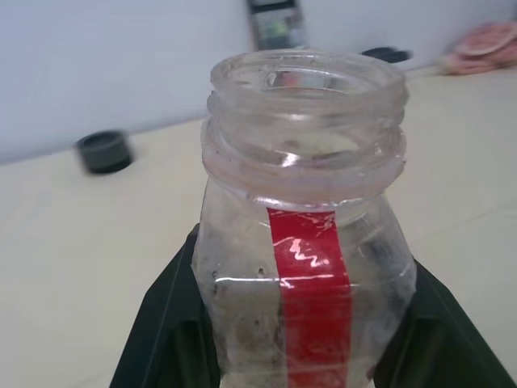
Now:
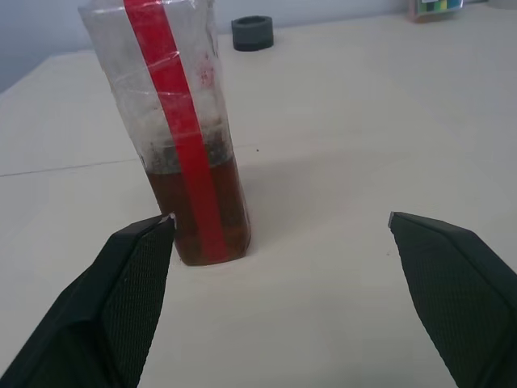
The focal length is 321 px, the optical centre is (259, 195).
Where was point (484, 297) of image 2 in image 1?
on the gripper
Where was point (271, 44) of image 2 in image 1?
[130, 162]
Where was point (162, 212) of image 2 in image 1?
out of view
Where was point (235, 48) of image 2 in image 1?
[90, 171]
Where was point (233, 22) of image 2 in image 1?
[78, 142]
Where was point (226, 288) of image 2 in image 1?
out of view
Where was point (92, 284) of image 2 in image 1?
on the gripper
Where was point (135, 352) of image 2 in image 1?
on the gripper
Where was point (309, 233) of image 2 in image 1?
out of view
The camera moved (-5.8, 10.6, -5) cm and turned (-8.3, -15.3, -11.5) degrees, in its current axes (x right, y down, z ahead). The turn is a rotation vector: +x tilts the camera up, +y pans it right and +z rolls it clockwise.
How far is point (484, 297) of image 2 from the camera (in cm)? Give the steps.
Match in image 1: it moves with the camera, so can't triangulate
Depth by eye ≈ 6.2 cm
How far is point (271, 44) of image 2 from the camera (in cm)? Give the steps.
Match in image 1: (130, 162)
Lens distortion: small
Without the rotation = (130, 162) rotated by (8.3, 15.3, 11.5) degrees = (232, 102)
Shift in y = 102 − 44 = 58 px
Pixels from centre = 102 − 195 = -93 px
Depth = (focal length × move down − pixels from centre × move ahead) ÷ shift = (321 × 10.6 − (-93) × (-5)) ÷ 58 = (3402.6 − 465) ÷ 58 = 2937.6 ÷ 58 = 50.6 cm
